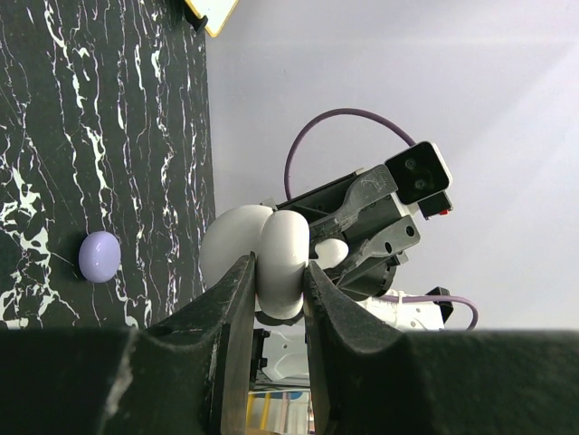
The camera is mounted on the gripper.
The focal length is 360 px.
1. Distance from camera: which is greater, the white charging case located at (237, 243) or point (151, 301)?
Point (151, 301)
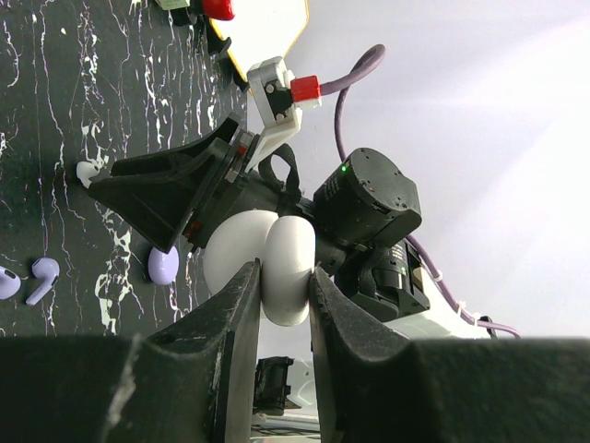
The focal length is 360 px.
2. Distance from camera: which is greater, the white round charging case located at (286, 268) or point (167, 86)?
Point (167, 86)
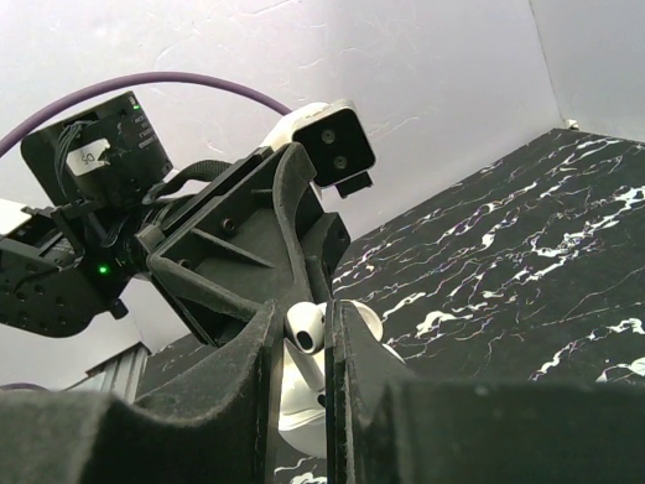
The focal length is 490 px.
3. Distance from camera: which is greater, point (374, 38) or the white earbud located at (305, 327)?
Point (374, 38)
